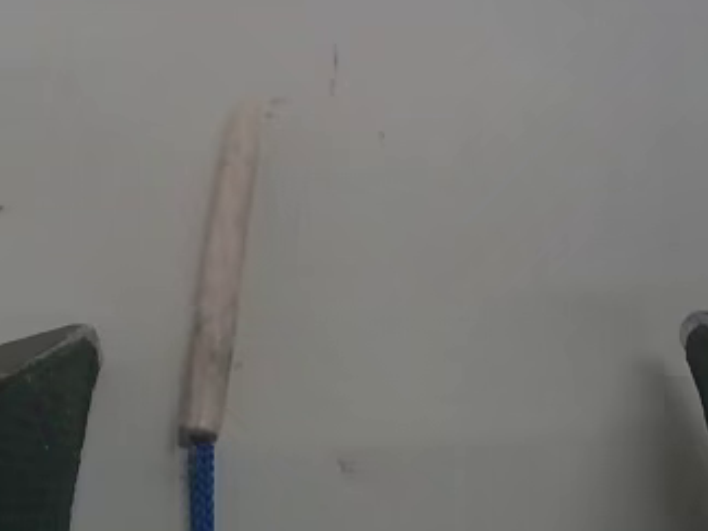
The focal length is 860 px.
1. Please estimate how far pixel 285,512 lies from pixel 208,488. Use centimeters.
0.9 cm
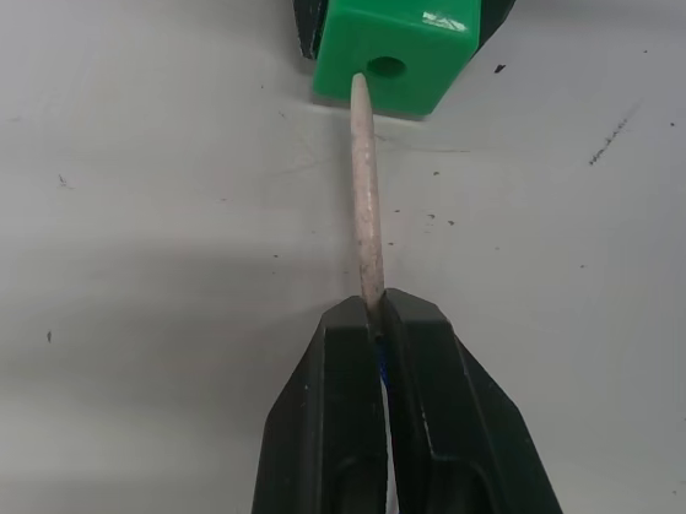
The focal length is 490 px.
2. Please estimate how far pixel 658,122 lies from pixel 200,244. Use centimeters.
11.7 cm
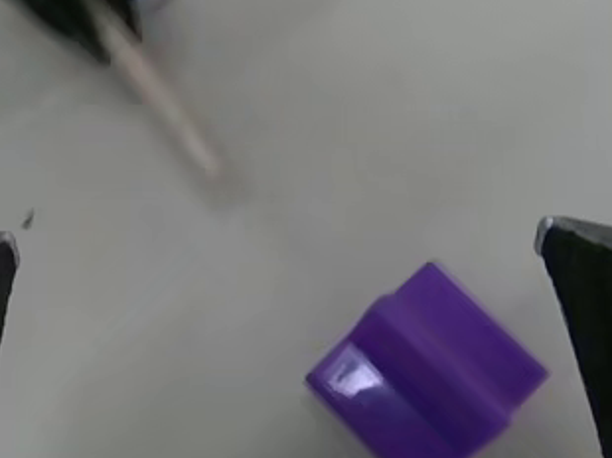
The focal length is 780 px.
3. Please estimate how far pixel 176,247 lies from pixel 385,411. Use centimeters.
5.8 cm
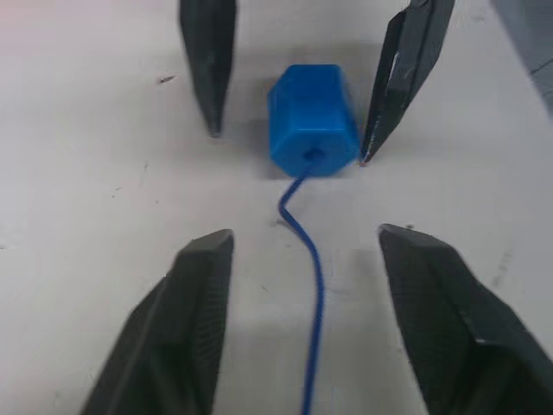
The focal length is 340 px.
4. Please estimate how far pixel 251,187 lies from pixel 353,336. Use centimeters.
6.2 cm
